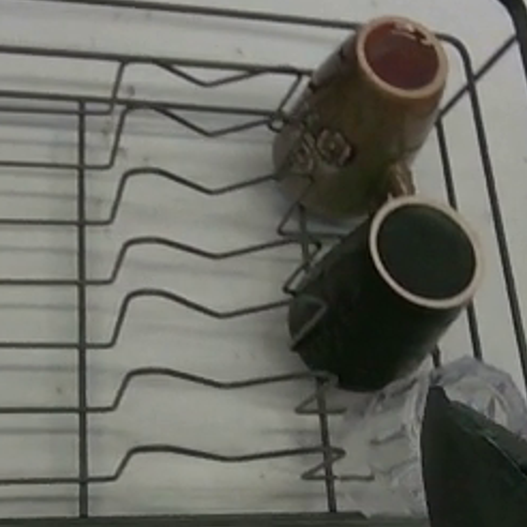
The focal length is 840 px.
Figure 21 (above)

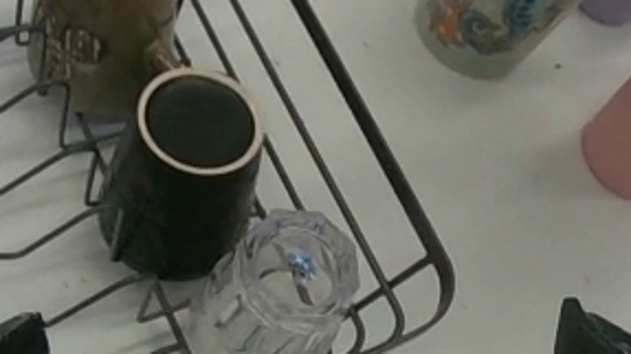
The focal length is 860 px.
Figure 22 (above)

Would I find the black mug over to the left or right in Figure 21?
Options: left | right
right

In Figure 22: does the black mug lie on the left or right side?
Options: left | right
left

